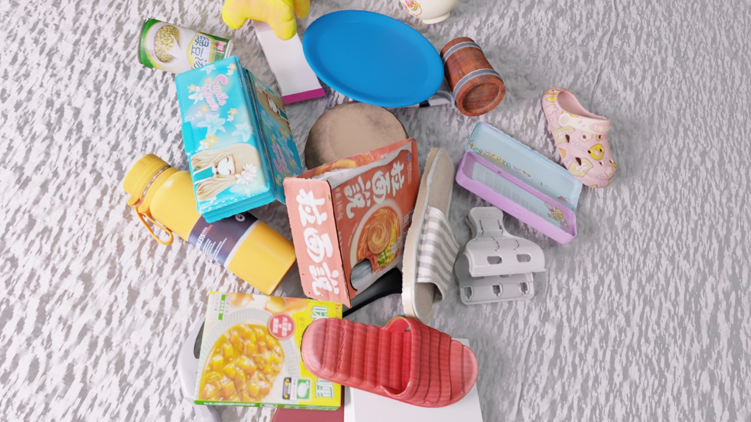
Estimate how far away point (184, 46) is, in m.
0.73
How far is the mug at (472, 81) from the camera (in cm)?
87.4
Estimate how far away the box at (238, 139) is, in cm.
70.4
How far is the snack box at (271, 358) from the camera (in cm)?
65.3
